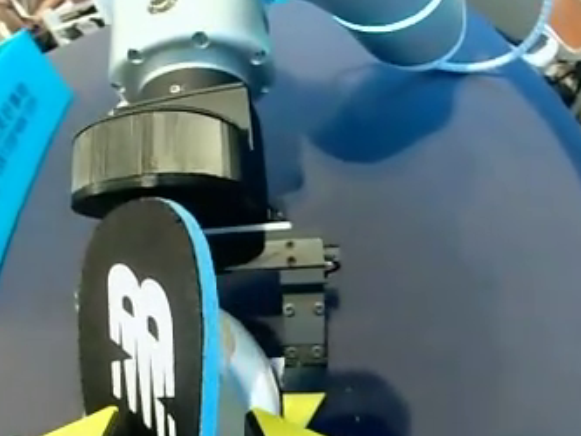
Tell me the distance from the viewpoint to pixel (438, 431). Measure in inches. Answer in a sentence.
It's 7.0 inches away.
Depth estimate for pixel (28, 314), please. Measure in inches. Tell me briefly.
Close to 9.9 inches.
How far is pixel (98, 377) from me, looking through this camera, in inches? Tell me briefly.
About 3.9 inches.
How far off is pixel (234, 138) from whoever took this picture, in inches? Tell me briefly.
5.0 inches, roughly.
How far is pixel (46, 210) from where the picture was taken, in inches? Answer in a sentence.
The camera is 12.8 inches from pixel (46, 210).
Tell me if pixel (217, 98) is beyond 3.1 inches from the camera. Yes or no?
yes
